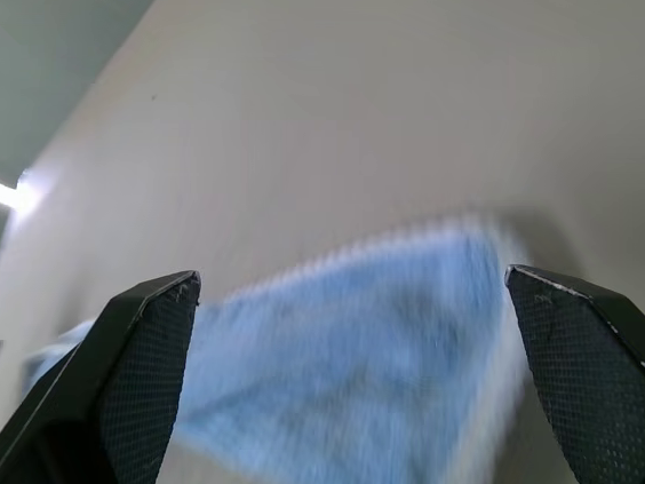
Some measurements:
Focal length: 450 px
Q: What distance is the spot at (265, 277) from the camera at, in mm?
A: Close to 235 mm.
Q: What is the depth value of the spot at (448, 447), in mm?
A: I'd say 129 mm.
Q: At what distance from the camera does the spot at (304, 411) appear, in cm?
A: About 17.4 cm.
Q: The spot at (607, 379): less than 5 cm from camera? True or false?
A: False
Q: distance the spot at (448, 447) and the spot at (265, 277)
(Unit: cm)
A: roughly 13.1 cm
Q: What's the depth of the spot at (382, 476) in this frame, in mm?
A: Somewhere near 137 mm.
